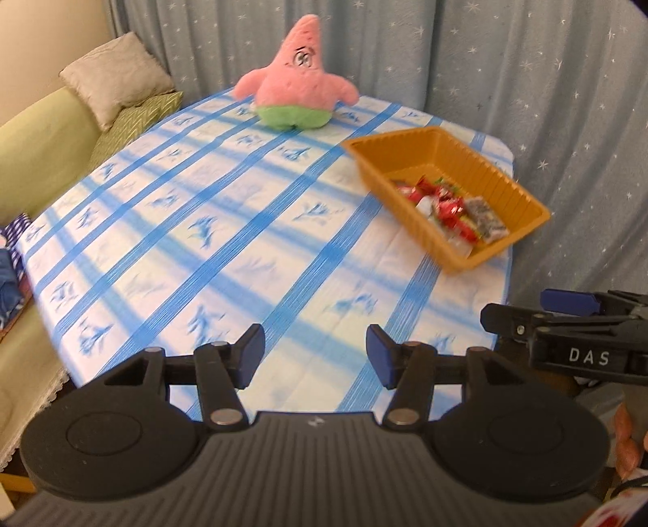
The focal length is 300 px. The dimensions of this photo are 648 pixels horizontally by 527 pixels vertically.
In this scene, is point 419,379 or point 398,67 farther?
point 398,67

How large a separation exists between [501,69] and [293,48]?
50.6 cm

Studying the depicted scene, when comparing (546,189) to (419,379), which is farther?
(546,189)

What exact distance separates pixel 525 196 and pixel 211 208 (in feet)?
1.56

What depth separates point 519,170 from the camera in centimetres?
66.8

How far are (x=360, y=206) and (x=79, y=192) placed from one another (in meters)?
0.57

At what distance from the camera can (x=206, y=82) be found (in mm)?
1080

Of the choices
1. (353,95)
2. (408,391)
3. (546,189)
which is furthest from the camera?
(546,189)

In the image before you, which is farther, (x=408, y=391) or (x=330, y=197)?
(x=330, y=197)

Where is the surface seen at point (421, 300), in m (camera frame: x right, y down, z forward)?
(0.124, 0.051, 0.334)

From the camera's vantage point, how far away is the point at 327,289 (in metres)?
0.35

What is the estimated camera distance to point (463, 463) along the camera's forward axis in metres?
0.04

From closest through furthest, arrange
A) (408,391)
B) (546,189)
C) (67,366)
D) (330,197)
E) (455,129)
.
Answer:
1. (408,391)
2. (67,366)
3. (330,197)
4. (455,129)
5. (546,189)

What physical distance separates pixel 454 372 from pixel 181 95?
130.7 centimetres

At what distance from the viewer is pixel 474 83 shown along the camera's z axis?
0.62m

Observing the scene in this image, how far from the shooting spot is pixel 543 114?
0.52 meters

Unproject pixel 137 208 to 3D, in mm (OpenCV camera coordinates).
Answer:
(-301, -82, 445)

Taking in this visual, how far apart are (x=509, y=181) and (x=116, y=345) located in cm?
58.2

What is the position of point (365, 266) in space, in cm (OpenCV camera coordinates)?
(6.2, 1.2, 36.8)

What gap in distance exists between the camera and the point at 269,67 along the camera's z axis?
0.50 m

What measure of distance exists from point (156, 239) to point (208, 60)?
968 millimetres

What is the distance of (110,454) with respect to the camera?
0.130 ft

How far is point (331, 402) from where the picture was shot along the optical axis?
26.1cm
